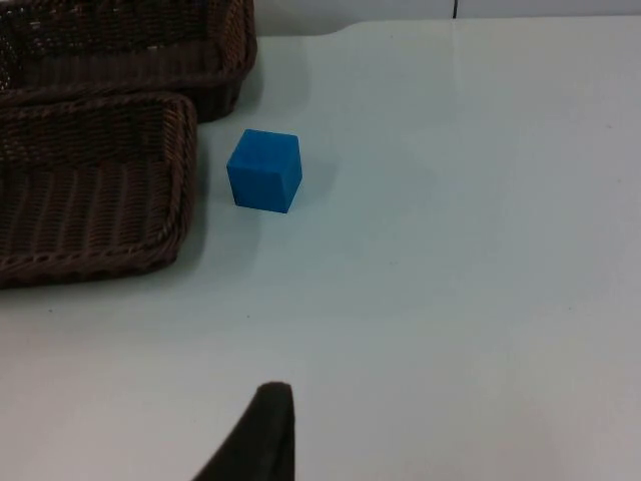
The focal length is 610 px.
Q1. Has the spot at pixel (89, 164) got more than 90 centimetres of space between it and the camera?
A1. no

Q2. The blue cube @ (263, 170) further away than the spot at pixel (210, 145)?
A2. no

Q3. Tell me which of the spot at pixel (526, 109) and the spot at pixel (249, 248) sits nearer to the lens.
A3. spot at pixel (249, 248)

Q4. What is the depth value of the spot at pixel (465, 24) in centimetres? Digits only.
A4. 71.2

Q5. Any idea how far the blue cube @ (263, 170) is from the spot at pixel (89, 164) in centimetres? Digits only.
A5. 18.4

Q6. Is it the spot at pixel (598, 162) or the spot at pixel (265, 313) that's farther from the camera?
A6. spot at pixel (598, 162)

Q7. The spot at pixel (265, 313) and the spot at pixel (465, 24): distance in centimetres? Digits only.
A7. 44.7

